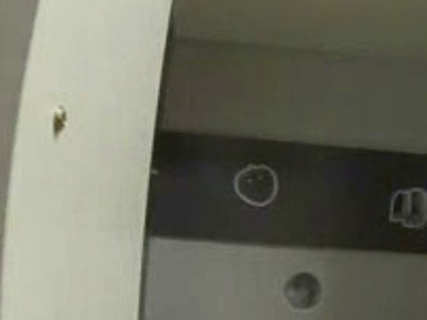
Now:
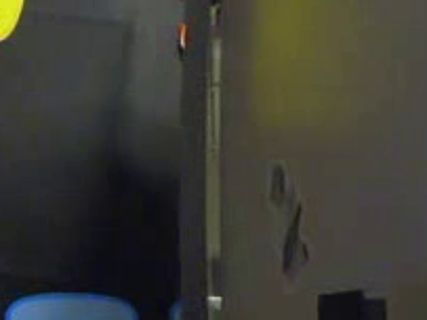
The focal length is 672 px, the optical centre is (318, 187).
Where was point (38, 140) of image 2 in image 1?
hidden
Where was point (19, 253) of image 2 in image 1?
out of view
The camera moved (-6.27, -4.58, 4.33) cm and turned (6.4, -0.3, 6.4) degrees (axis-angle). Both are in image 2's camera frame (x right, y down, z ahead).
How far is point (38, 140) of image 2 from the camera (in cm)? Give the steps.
Match in image 1: hidden, so can't triangulate
Depth ≈ 85.8 cm
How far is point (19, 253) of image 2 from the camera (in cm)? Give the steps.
Match in image 1: out of view, so can't triangulate
Depth ≈ 81.7 cm
